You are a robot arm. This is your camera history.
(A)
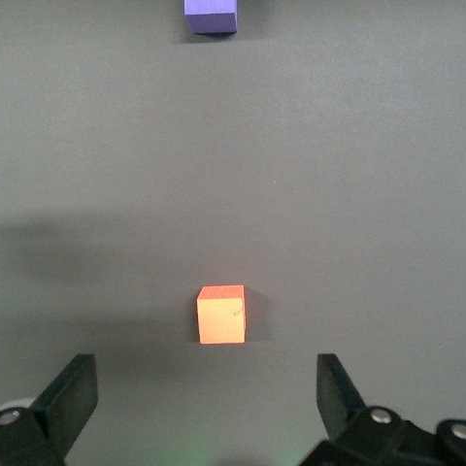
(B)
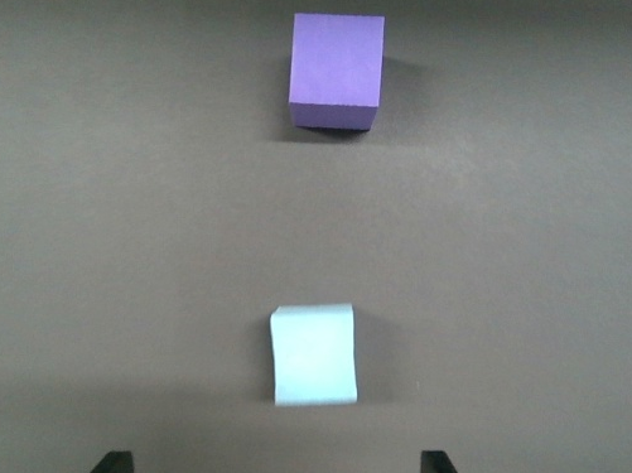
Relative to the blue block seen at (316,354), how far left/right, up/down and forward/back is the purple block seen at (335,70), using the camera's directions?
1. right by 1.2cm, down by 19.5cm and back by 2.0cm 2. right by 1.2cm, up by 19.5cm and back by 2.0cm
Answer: 2. right by 1.2cm, up by 19.5cm and back by 2.0cm
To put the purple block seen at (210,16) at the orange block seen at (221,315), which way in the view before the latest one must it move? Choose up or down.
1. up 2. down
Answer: 2. down
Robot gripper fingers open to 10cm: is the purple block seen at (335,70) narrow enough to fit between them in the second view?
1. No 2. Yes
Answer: 2. Yes
